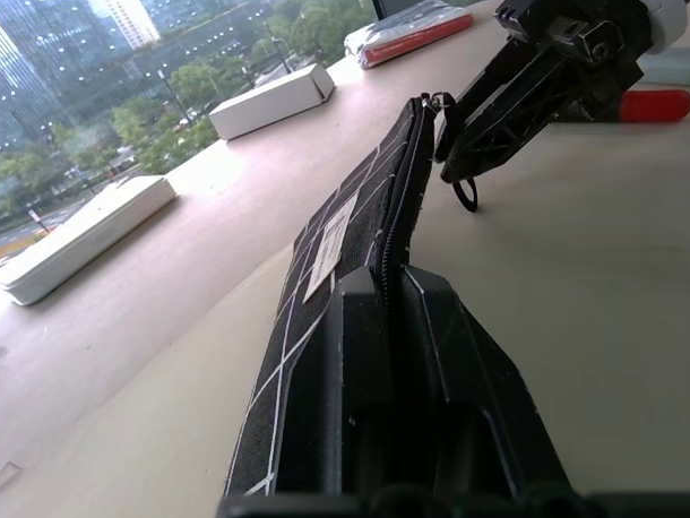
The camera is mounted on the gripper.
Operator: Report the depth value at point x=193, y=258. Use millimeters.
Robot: 335
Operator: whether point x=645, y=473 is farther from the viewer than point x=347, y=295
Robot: yep
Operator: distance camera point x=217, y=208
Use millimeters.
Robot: 401
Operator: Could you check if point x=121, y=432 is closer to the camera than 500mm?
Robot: yep
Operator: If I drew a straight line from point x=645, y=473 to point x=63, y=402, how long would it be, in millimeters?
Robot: 271
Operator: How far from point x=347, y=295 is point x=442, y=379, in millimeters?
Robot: 21
